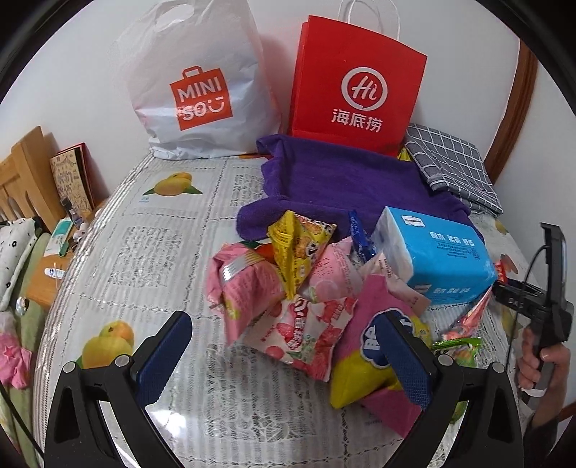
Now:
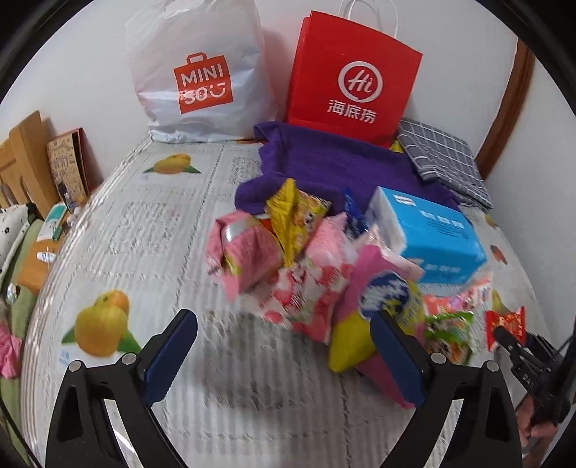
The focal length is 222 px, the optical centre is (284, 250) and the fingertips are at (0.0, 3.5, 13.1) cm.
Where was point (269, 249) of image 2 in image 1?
[269, 284]
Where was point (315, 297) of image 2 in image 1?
[316, 335]
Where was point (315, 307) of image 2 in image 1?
[316, 345]
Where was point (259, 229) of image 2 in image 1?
[258, 266]
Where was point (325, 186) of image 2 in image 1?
[330, 208]
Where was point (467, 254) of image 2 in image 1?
[478, 275]
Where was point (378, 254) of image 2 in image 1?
[384, 287]
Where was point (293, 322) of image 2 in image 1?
[295, 358]
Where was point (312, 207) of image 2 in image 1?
[315, 235]
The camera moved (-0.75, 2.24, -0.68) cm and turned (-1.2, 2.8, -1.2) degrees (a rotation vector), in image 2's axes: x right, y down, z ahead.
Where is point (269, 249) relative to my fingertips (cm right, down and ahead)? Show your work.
Match in image 1: (269, 284)
Lens distortion: small
Corrected for the turn = (269, 284) rotated by (1.2, -2.8, 1.2) degrees = (257, 279)
Disparity in y = 279 - 249 = 30 px
Pixels from centre = 279 - 250 = 29 px
Depth = (focal length · move down - pixels from centre · move ahead) / disparity = (222 · 2.24 - 29 · (-0.68)) / 30 = (497.28 - (-19.72)) / 30 = 517 / 30 = 17.2 cm
Right of the camera = (x - centre x) · depth / focal length = (269 - 284) · 17.2 / 222 = -1.2 cm
Down from the camera = (y - centre y) · depth / focal length = (249 - 250) · 17.2 / 222 = -0.1 cm
Offset = (right, down, depth) - fingertips = (-1.2, -0.1, 17.2) - (0.0, 3.5, 13.1) = (-1.2, -3.6, 4.1) cm
Would closing now pinch that exact spot? no
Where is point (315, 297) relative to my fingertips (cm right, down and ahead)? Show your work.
Match in image 1: (316, 335)
Lens distortion: too large to triangulate
Estimated depth ≈ 15.0 cm
Right of the camera = (x - centre x) · depth / focal length = (315 - 284) · 15.0 / 222 = 2.1 cm
Down from the camera = (y - centre y) · depth / focal length = (297 - 250) · 15.0 / 222 = 3.2 cm
Offset = (right, down, depth) - fingertips = (2.1, 3.2, 15.0) - (0.0, 3.5, 13.1) = (2.1, -0.3, 1.9) cm
Would closing now pinch that exact spot? no
